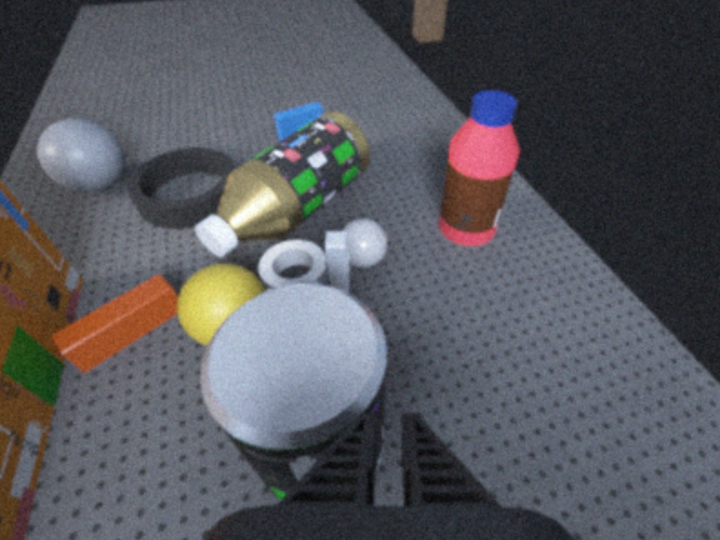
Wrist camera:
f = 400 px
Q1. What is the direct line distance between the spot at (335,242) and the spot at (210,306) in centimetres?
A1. 9 centimetres.

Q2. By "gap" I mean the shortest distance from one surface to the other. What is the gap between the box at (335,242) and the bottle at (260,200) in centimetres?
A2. 5 centimetres.

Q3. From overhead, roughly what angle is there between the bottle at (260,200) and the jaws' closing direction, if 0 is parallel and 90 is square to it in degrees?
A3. 57 deg.

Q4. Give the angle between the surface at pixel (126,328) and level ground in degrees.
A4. 89 deg.

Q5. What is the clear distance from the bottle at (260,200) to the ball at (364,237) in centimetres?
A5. 4 centimetres.

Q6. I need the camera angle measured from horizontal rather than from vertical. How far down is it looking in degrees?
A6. 49 deg.

